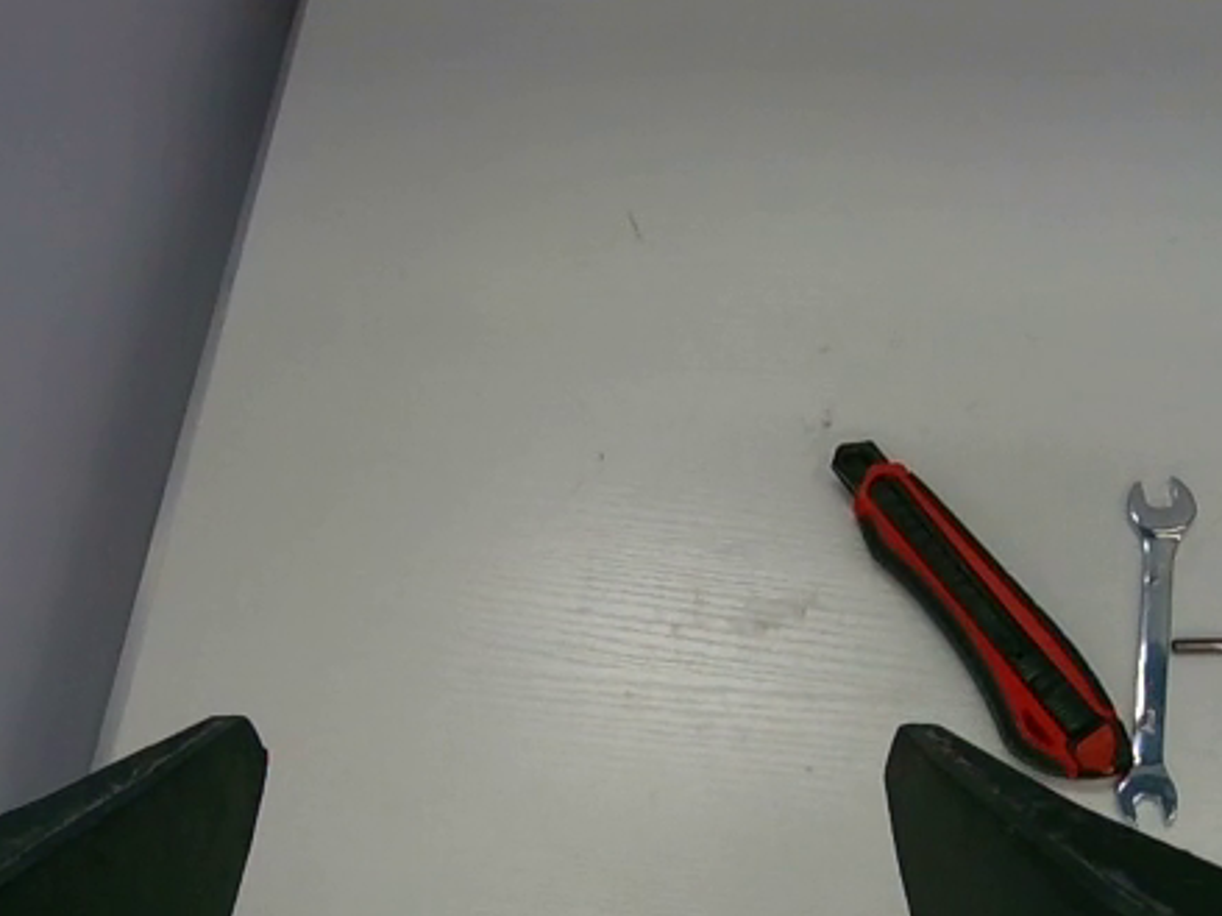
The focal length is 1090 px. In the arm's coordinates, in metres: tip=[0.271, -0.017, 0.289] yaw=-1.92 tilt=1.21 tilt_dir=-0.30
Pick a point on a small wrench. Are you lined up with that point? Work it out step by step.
Small wrench: at (1153, 647)
Where the gripper would land, going straight down: (696, 898)
Offset right in the picture ≈ 0.174 m
Offset up in the picture ≈ 0.089 m
Picture right, in the arm's axes = (cos(yaw), sin(yaw)) = (cos(-1.92), sin(-1.92)) = (-0.342, -0.940)
Picture up, in the arm's axes = (-sin(yaw), cos(yaw)) = (0.940, -0.342)
Move = offset right × picture right + offset up × picture up = 0.174 × (-0.342, -0.940) + 0.089 × (0.940, -0.342) = (0.024, -0.194) m
New position = tip + move = (0.271, -0.017) + (0.024, -0.194) = (0.295, -0.211) m
Length of the move = √(0.024² + (-0.194)²) = 0.195 m
Lined up (within 0.02 m)? 0.195 ≥ 0.02, so no
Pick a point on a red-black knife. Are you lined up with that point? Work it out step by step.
Red-black knife: at (972, 605)
Where the gripper would land, going straight down: (696, 898)
Offset right in the picture ≈ 0.107 m
Offset up in the picture ≈ 0.103 m
Picture right, in the arm's axes = (cos(yaw), sin(yaw)) = (cos(-1.92), sin(-1.92)) = (-0.342, -0.940)
Picture up, in the arm's axes = (-sin(yaw), cos(yaw)) = (0.940, -0.342)
Move = offset right × picture right + offset up × picture up = 0.107 × (-0.342, -0.940) + 0.103 × (0.940, -0.342) = (0.060, -0.136) m
New position = tip + move = (0.271, -0.017) + (0.060, -0.136) = (0.331, -0.153) m
Length of the move = √(0.060² + (-0.136)²) = 0.149 m
Lined up (within 0.02 m)? 0.149 ≥ 0.02, so no
